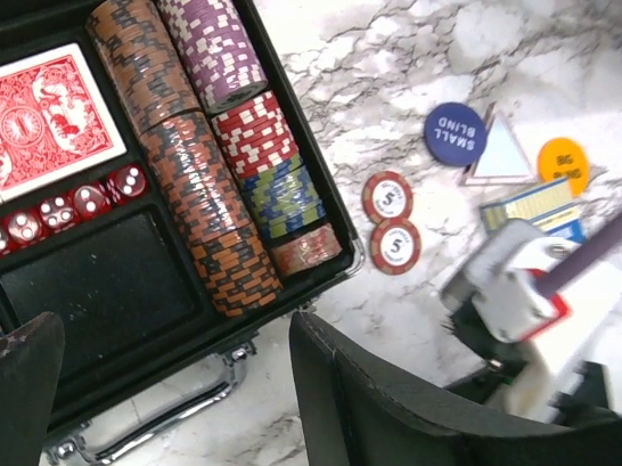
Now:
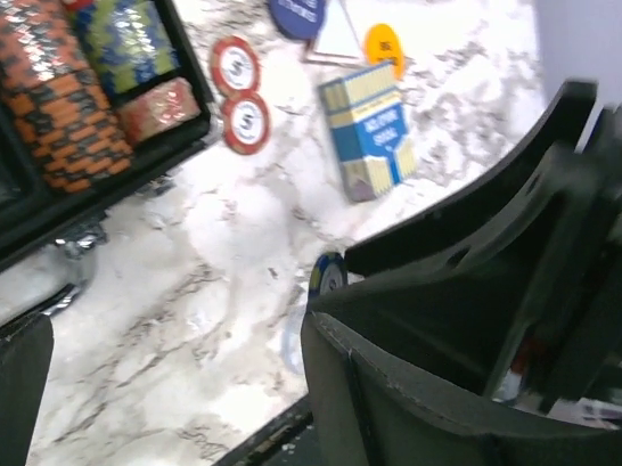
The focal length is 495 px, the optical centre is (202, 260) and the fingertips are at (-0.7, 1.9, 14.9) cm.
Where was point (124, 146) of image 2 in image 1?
[273, 282]
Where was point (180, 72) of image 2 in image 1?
[325, 219]
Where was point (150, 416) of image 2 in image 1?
out of view
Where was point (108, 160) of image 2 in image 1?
[259, 294]
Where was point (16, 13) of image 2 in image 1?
[200, 189]
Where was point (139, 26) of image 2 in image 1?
[292, 189]
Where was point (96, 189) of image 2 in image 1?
[248, 315]
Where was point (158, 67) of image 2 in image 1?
[305, 219]
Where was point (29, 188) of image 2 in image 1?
[200, 309]
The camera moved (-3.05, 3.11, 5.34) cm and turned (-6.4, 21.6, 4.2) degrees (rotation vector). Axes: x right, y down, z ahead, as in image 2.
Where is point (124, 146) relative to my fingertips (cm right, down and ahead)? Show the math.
Match in image 1: (273, 282)
Lens distortion: small
Without the rotation = (273, 282) rotated by (6.4, -21.6, -4.2) degrees = (83, 228)
Parallax in y = 228 − 146 = 82 px
Pixels from centre = 228 − 260 = -32 px
Depth = (focal length × move down − pixels from centre × move ahead) ÷ parallax = (495 × 3.11 − (-32) × 5.34) ÷ 82 = (1539.45 − (-170.88)) ÷ 82 = 1710.33 ÷ 82 = 20.9 cm
Right of the camera = (x − centre x) × depth ÷ focal length = (124 − 202) × 20.9 ÷ 495 = -3.3 cm
Down from the camera = (y − centre y) × depth ÷ focal length = (146 − 260) × 20.9 ÷ 495 = -4.8 cm
From the fingertips = (right, down, depth) − fingertips = (-3.3, -4.8, 20.9) − (-0.7, 1.9, 14.9) = (-2.6, -6.7, 6.0) cm
Would the fingertips close on that exact spot? no
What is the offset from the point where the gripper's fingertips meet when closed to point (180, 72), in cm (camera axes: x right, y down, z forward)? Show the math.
Match in image 1: (325, 219)
Lens distortion: small
Without the rotation = (325, 219) rotated by (6.4, -21.6, -4.2) degrees = (131, 161)
Parallax in y = 161 − 72 = 89 px
Pixels from centre = 161 − 260 = -99 px
Depth = (focal length × move down − pixels from centre × move ahead) ÷ parallax = (495 × 3.11 − (-99) × 5.34) ÷ 89 = (1539.45 − (-528.66)) ÷ 89 = 2068.11 ÷ 89 = 23.2 cm
Right of the camera = (x − centre x) × depth ÷ focal length = (180 − 202) × 23.2 ÷ 495 = -1.0 cm
Down from the camera = (y − centre y) × depth ÷ focal length = (72 − 260) × 23.2 ÷ 495 = -8.8 cm
From the fingertips = (right, down, depth) − fingertips = (-1.0, -8.8, 23.2) − (-0.7, 1.9, 14.9) = (-0.3, -10.7, 8.3) cm
Would the fingertips close on that exact spot? no
